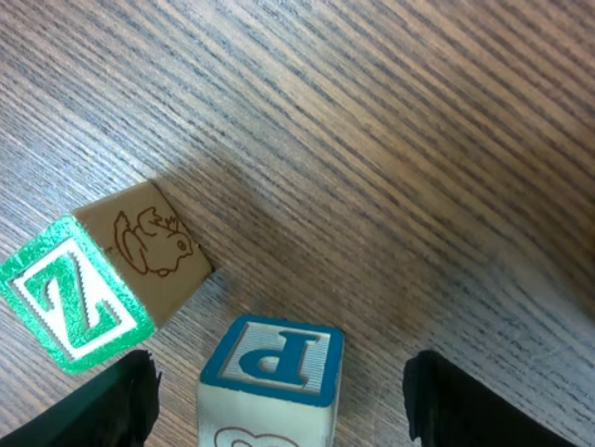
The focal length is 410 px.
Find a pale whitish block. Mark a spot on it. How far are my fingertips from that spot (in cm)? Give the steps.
Where the fingertips would meet: pixel (283, 372), depth ≈ 9.5 cm
Pale whitish block: pixel (268, 388), depth ≈ 8.4 cm
Forward = object depth - fingertip depth = 8.4 - 9.5 = -1.1 cm
Right of the fingertips ≈ -0.3 cm
Down from the fingertips ≈ 0.0 cm
Straight-line distance = √(forward² + right² + down²) = √((-1.1)² + (-0.3)² + 0.0²) = 1.1 cm
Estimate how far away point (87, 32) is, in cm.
9.8
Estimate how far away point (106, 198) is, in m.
0.088
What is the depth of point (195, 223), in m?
0.107
